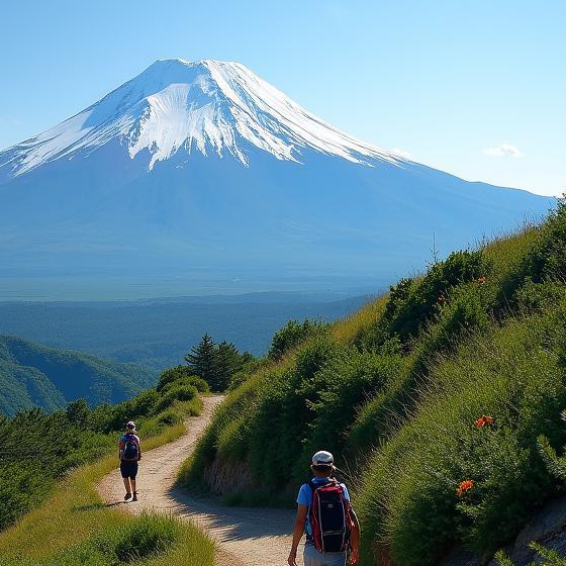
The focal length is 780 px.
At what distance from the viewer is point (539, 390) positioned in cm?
597

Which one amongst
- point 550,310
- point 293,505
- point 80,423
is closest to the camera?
point 550,310

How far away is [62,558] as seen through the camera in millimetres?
9684

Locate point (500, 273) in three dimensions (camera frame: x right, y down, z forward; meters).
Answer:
(3.79, -0.14, 14.21)

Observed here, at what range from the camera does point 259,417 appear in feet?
51.7

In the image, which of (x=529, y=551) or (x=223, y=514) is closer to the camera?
(x=529, y=551)

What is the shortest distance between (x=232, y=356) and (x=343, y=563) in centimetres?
3512

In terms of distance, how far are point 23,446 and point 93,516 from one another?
1378cm

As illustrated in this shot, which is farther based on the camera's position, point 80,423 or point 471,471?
point 80,423

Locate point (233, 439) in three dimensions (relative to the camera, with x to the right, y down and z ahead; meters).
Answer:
(-1.07, 3.41, 16.66)

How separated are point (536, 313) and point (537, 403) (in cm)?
460

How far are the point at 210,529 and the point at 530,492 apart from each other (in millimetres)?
8349

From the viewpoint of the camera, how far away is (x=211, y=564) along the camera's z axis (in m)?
9.39

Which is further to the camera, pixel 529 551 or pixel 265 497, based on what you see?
pixel 265 497

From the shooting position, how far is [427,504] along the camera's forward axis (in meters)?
5.79

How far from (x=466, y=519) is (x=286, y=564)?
504 centimetres

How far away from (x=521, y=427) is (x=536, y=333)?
8.78 ft

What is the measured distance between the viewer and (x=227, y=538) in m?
11.8

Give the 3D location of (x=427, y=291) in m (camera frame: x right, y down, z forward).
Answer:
(2.77, 0.20, 15.56)

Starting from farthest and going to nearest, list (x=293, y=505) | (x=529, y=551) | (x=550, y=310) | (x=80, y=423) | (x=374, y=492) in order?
(x=80, y=423) > (x=293, y=505) > (x=550, y=310) > (x=374, y=492) > (x=529, y=551)

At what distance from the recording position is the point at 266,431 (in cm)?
1538

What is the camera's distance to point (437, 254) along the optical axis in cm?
1500

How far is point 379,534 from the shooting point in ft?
22.6
